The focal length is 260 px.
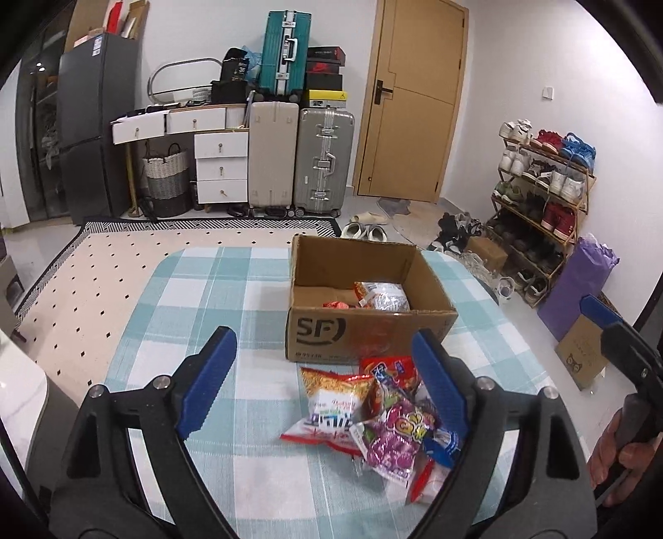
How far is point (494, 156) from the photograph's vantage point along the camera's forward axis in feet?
5.399

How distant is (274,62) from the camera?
1.184 metres

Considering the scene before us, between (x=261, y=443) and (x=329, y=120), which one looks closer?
(x=261, y=443)

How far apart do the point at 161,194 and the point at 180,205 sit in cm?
16.6

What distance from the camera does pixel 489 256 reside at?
127.5 cm

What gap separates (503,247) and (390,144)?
1303 mm

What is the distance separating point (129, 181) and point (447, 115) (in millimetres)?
2774

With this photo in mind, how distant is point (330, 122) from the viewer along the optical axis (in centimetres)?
140.9

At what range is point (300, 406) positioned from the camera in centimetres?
26.4

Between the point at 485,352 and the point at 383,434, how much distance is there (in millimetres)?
262

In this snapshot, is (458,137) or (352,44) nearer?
(352,44)

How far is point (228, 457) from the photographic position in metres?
0.194

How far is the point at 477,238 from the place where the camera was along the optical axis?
4.694 ft

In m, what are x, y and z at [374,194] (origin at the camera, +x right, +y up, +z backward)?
(0.467, 0.621, -2.317)

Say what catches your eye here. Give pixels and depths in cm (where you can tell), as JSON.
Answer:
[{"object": "shoe rack", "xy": [543, 199]}, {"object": "red packet", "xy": [338, 306]}, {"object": "dotted rug", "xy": [83, 282]}, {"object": "silver snack bag", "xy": [383, 295], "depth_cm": 36.4}, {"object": "table", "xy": [199, 299], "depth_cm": 38.8}, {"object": "open cardboard box", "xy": [368, 327], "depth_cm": 27.7}]

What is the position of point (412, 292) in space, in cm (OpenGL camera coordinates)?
(13.9, -5.0, -38.5)

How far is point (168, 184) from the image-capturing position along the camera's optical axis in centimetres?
144.9
